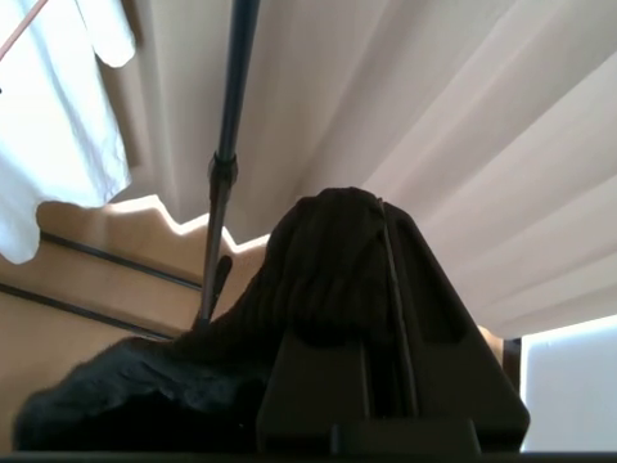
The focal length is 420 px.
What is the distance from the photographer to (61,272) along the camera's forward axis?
119.4 centimetres

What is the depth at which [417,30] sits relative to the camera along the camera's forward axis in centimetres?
58.3

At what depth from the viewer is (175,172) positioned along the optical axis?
1030mm

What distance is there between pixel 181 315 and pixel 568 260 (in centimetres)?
102.5

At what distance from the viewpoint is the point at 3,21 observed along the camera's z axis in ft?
1.755

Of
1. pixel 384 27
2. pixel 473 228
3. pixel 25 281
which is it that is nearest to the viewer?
pixel 384 27

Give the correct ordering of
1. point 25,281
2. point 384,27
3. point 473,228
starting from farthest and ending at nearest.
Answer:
point 25,281 → point 473,228 → point 384,27

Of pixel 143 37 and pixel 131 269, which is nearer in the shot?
pixel 143 37

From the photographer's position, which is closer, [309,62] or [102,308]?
[309,62]

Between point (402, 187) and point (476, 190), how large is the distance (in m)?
0.162

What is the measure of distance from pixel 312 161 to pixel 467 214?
366 mm

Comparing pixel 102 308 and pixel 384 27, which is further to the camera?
pixel 102 308

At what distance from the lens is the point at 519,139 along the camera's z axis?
666 mm

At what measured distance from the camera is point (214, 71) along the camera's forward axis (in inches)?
29.58

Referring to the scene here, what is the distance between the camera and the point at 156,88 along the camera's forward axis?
2.530ft

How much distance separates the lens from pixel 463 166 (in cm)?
77.4

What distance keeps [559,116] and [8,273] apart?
1316 mm

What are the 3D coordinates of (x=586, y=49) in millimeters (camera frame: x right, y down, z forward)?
(355, -233, 516)

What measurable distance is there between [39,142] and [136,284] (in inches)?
23.11

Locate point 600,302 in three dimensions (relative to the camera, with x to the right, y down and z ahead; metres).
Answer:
(0.773, 0.189, 1.064)

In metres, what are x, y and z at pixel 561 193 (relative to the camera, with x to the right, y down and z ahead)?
(0.473, -0.071, 0.761)

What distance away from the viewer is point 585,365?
1119 mm

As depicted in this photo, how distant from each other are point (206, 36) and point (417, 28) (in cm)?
32.8
